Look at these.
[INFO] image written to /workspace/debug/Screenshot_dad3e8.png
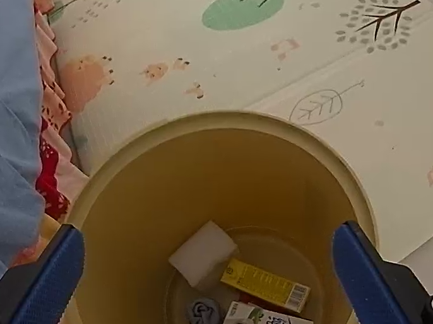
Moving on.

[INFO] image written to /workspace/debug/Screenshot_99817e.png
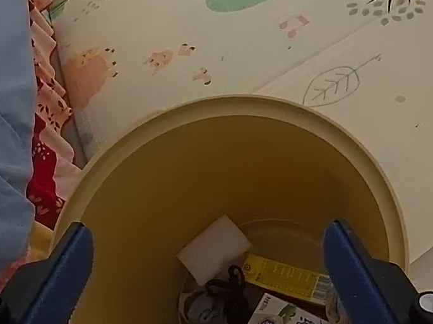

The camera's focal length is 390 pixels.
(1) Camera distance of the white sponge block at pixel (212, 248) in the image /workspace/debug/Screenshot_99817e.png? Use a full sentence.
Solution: The depth of the white sponge block at pixel (212, 248) in the image /workspace/debug/Screenshot_99817e.png is 18.4 inches.
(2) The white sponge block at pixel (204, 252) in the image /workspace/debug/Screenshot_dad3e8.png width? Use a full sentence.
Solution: The real width of the white sponge block at pixel (204, 252) in the image /workspace/debug/Screenshot_dad3e8.png is roughly 3.3 inches.
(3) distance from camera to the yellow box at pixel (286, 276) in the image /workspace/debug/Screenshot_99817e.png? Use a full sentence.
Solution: The yellow box at pixel (286, 276) in the image /workspace/debug/Screenshot_99817e.png appears at a camera distance of 17.4 inches.
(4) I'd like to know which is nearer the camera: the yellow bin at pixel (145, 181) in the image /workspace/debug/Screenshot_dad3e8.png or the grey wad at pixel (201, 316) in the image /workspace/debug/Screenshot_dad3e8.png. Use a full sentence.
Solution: The nearer to the camera, of the yellow bin at pixel (145, 181) in the image /workspace/debug/Screenshot_dad3e8.png and the grey wad at pixel (201, 316) in the image /workspace/debug/Screenshot_dad3e8.png, is the yellow bin.
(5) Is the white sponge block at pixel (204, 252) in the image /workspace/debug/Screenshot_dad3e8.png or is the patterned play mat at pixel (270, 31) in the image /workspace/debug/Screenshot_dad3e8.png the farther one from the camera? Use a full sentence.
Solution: Of the white sponge block at pixel (204, 252) in the image /workspace/debug/Screenshot_dad3e8.png and the patterned play mat at pixel (270, 31) in the image /workspace/debug/Screenshot_dad3e8.png, the more remote from the camera is the patterned play mat.
